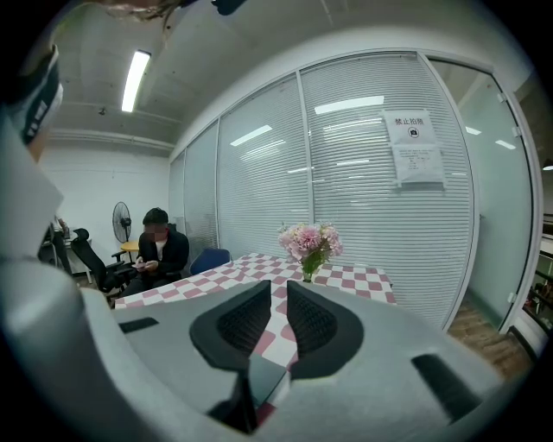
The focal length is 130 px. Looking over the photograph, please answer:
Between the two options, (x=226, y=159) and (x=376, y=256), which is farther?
(x=226, y=159)

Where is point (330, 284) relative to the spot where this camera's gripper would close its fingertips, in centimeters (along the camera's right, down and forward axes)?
(26.6, 27.6, 46.4)

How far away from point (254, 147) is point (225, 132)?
592 mm

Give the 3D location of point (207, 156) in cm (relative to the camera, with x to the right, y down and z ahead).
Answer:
(-94.7, -82.9, 154.2)

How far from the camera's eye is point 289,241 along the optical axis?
12.95 inches

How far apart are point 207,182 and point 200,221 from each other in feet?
1.853

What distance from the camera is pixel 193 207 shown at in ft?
5.910

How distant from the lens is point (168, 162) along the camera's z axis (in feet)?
8.449

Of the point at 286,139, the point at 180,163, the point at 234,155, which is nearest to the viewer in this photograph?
the point at 286,139

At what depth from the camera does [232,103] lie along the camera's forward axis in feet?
4.105

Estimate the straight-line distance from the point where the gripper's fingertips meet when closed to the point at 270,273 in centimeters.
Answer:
69.9

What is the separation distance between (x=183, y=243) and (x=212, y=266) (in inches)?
13.37

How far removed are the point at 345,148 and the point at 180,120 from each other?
3.468m

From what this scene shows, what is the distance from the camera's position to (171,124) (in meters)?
2.302

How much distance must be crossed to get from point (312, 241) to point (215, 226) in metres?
1.449

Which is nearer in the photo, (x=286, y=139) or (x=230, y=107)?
(x=286, y=139)

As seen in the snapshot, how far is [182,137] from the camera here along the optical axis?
209.8cm

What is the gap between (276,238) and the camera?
101.8 cm

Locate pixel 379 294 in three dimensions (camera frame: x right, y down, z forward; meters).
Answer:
(0.433, 0.328, 0.418)

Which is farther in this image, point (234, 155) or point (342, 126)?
point (234, 155)

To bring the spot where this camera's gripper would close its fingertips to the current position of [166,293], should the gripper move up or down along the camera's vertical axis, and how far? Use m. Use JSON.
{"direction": "down", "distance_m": 0.314}

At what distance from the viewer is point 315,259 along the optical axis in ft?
1.089

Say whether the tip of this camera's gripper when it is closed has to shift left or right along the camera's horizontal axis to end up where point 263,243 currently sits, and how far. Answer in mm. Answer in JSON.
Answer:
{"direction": "left", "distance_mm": 110}

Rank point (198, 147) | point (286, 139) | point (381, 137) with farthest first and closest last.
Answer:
point (198, 147) → point (286, 139) → point (381, 137)

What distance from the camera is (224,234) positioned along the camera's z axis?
1.388 meters

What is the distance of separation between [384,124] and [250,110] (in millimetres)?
1226

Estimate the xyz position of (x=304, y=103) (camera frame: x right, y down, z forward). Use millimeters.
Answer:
(210, -894, 806)
